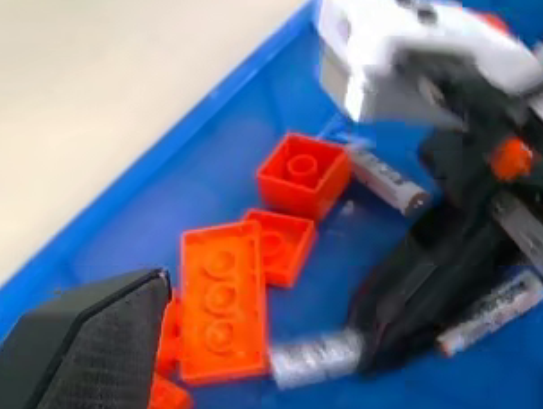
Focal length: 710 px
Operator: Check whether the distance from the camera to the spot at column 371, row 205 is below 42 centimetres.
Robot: yes
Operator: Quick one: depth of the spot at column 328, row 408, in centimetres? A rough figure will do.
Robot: approx. 23 centimetres
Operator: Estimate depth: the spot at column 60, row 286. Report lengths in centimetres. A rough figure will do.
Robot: approx. 23 centimetres
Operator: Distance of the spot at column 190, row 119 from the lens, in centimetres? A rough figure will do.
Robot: approx. 27 centimetres
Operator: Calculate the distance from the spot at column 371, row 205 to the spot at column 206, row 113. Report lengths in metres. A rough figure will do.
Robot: approx. 0.08 metres
